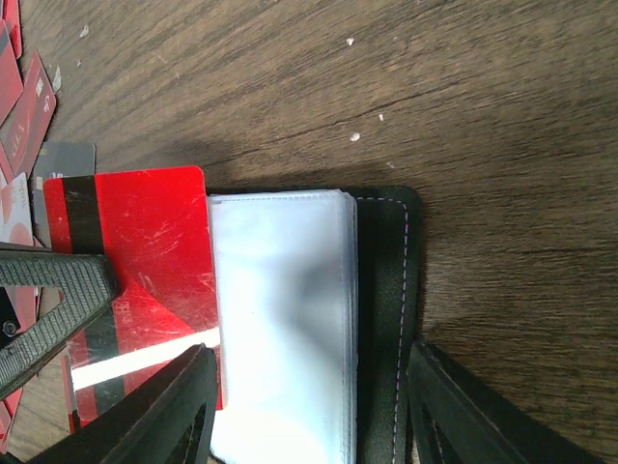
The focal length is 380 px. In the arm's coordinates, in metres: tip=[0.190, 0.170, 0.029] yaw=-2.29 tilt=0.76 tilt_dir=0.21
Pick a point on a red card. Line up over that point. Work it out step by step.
Red card: at (136, 291)
Going straight down, the gripper lands at: (329, 360)
Offset right in the image ≈ -0.068 m
Offset up in the image ≈ 0.014 m
Image right, in the arm's axes = (cos(yaw), sin(yaw)) = (cos(-2.29), sin(-2.29)) = (-0.659, -0.752)
Image up, in the arm's axes = (-sin(yaw), cos(yaw)) = (0.752, -0.659)
Move = offset right × image right + offset up × image up = -0.068 × (-0.659, -0.752) + 0.014 × (0.752, -0.659) = (0.055, 0.042) m
Target = tip + move = (0.190, 0.170) + (0.055, 0.042) = (0.245, 0.212) m
Length of the move = √(0.055² + 0.042²) = 0.069 m
Lined up before the move (within 0.02 m)? 0.069 ≥ 0.02, so no
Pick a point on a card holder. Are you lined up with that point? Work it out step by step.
Card holder: at (381, 320)
Going straight down, the gripper lands at: (329, 360)
Offset right in the image ≈ 0.013 m
Offset up in the image ≈ 0.011 m
Image right, in the arm's axes = (cos(yaw), sin(yaw)) = (cos(-2.29), sin(-2.29)) = (-0.659, -0.752)
Image up, in the arm's axes = (-sin(yaw), cos(yaw)) = (0.752, -0.659)
Move = offset right × image right + offset up × image up = 0.013 × (-0.659, -0.752) + 0.011 × (0.752, -0.659) = (0.000, -0.017) m
Target = tip + move = (0.190, 0.170) + (0.000, -0.017) = (0.190, 0.153) m
Length of the move = √(0.000² + (-0.017)²) = 0.017 m
Lined up (within 0.02 m)? 0.017 < 0.02, so yes
